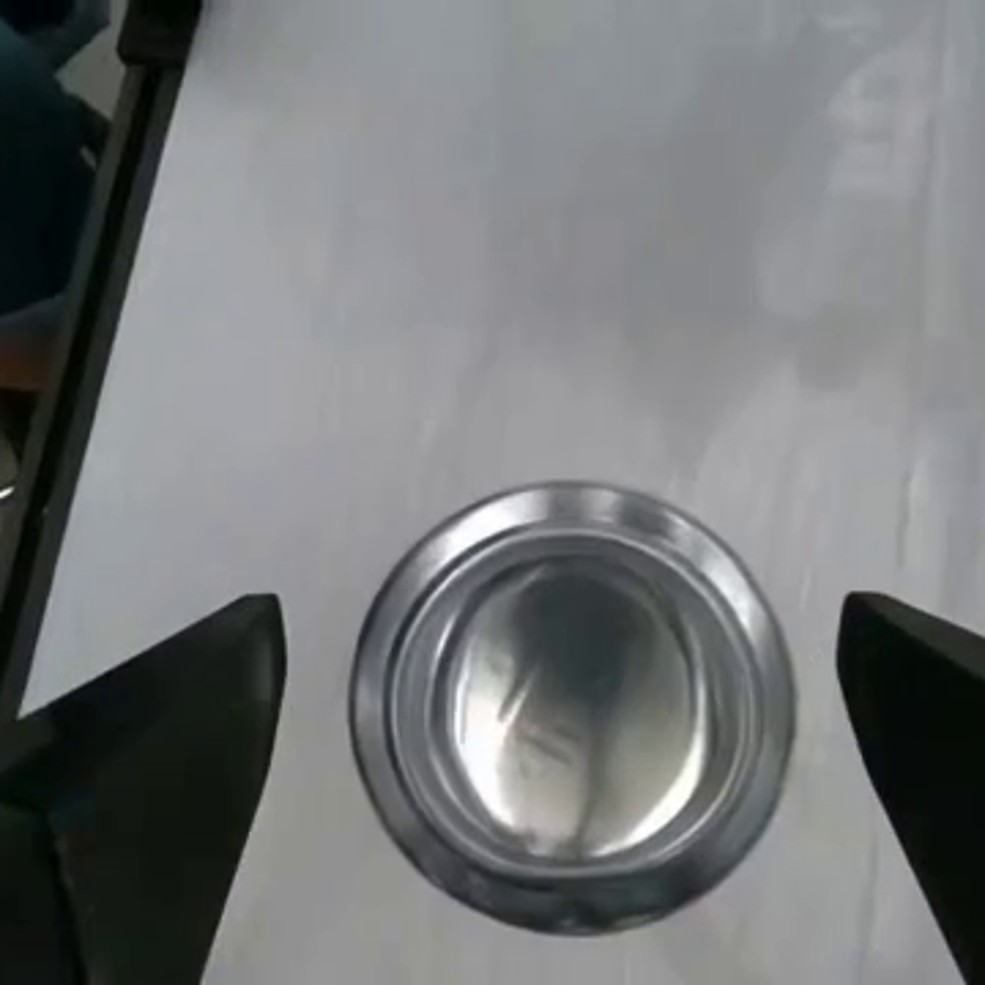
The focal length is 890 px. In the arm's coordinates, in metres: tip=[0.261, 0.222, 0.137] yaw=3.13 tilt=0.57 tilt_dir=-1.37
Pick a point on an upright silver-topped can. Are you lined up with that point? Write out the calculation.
Upright silver-topped can: pixel (573, 699)
Where the gripper would land: (575, 643)
Gap right in the picture ≈ 0.000 m
Gap up in the picture ≈ -0.007 m
Picture right, in the arm's axes = (cos(yaw), sin(yaw)) = (cos(3.13), sin(3.13)) = (-1.000, 0.012)
Picture up, in the arm's axes = (-sin(yaw), cos(yaw)) = (-0.012, -1.000)
Move = gap right × picture right + gap up × picture up = 0.000 × (-1.000, 0.012) + (-0.007) × (-0.012, -1.000) = (0.000, 0.007) m
Target = tip + move = (0.261, 0.222) + (0.000, 0.007) = (0.261, 0.229) m
Distance to move = √(0.000² + 0.007²) = 0.007 m
Lined up (within 0.02 m)? 0.007 < 0.02, so yes
